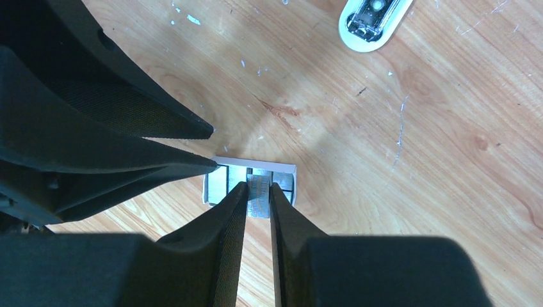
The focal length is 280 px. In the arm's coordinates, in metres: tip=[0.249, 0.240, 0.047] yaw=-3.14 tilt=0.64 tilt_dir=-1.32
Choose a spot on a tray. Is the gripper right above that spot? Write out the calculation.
Tray: at (256, 162)
Where the gripper would land: (261, 182)
Offset right in the image ≈ -0.007 m
Offset up in the image ≈ 0.006 m
Image right, in the arm's axes = (cos(yaw), sin(yaw)) = (cos(-3.14), sin(-3.14)) = (-1.000, -0.002)
Image up, in the arm's axes = (-sin(yaw), cos(yaw)) = (0.002, -1.000)
Move = offset right × image right + offset up × image up = -0.007 × (-1.000, -0.002) + 0.006 × (0.002, -1.000) = (0.007, -0.006) m
Goal = tip + move = (0.249, 0.240) + (0.007, -0.006) = (0.256, 0.234) m
Distance to move = √(0.007² + (-0.006)²) = 0.009 m
Lined up (within 0.02 m)? 0.009 < 0.02, so yes
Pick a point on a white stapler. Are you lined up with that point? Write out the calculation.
White stapler: at (374, 19)
Where the gripper would land: (261, 182)
Offset right in the image ≈ 0.056 m
Offset up in the image ≈ 0.086 m
Image right, in the arm's axes = (cos(yaw), sin(yaw)) = (cos(-3.14), sin(-3.14)) = (-1.000, -0.002)
Image up, in the arm's axes = (-sin(yaw), cos(yaw)) = (0.002, -1.000)
Move = offset right × image right + offset up × image up = 0.056 × (-1.000, -0.002) + 0.086 × (0.002, -1.000) = (-0.056, -0.086) m
Goal = tip + move = (0.249, 0.240) + (-0.056, -0.086) = (0.193, 0.154) m
Distance to move = √((-0.056)² + (-0.086)²) = 0.103 m
Lined up (within 0.02 m)? 0.103 ≥ 0.02, so no
